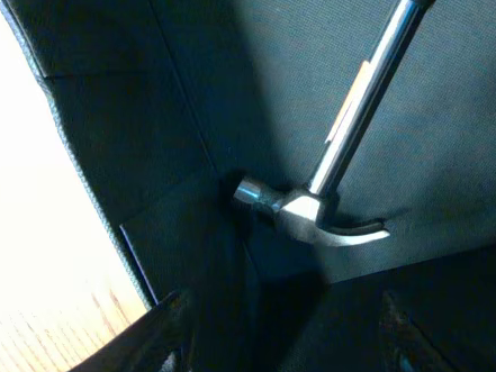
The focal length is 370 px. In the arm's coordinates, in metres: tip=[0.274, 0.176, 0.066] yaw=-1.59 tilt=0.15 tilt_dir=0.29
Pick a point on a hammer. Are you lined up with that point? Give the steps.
Hammer: pixel (300, 209)
Spot straight below the gripper: (293, 219)
Offset right in the image: about 0.004 m
Offset up in the image: about 0.004 m
Image right, in the arm's axes = (cos(yaw), sin(yaw)) = (cos(-1.59), sin(-1.59)) = (-0.019, -1.000)
Image up, in the arm's axes = (-sin(yaw), cos(yaw)) = (1.000, -0.019)
Move = offset right * image right + offset up * image up = 0.004 * (-0.019, -1.000) + 0.004 * (1.000, -0.019) = (0.004, -0.004) m
New position = tip + move = (0.274, 0.176) + (0.004, -0.004) = (0.278, 0.172) m
Distance to move = sqrt(0.004^2 + (-0.004)^2) = 0.006 m
Lined up (within 0.02 m)? 0.006 < 0.02, so yes
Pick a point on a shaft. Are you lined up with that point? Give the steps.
Shaft: pixel (375, 75)
Spot straight below the gripper: (293, 219)
Offset right in the image: about 0.033 m
Offset up in the image: about 0.062 m
Image right, in the arm's axes = (cos(yaw), sin(yaw)) = (cos(-1.59), sin(-1.59)) = (-0.019, -1.000)
Image up, in the arm's axes = (-sin(yaw), cos(yaw)) = (1.000, -0.019)
Move = offset right * image right + offset up * image up = 0.033 * (-0.019, -1.000) + 0.062 * (1.000, -0.019) = (0.061, -0.034) m
New position = tip + move = (0.274, 0.176) + (0.061, -0.034) = (0.335, 0.142) m
Distance to move = sqrt(0.061^2 + (-0.034)^2) = 0.070 m
Lined up (within 0.02 m)? 0.070 >= 0.02, so no
